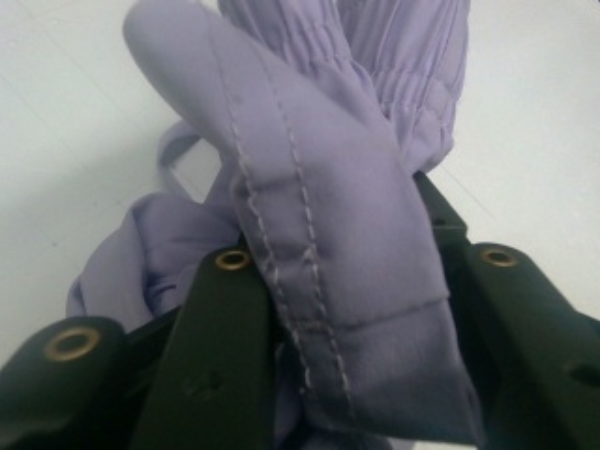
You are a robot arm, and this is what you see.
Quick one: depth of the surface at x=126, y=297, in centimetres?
roughly 9.9 cm
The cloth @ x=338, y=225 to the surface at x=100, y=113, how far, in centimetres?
roughly 17.2 cm
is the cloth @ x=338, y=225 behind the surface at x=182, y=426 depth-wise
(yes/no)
yes
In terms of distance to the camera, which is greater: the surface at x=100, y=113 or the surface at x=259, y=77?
the surface at x=100, y=113
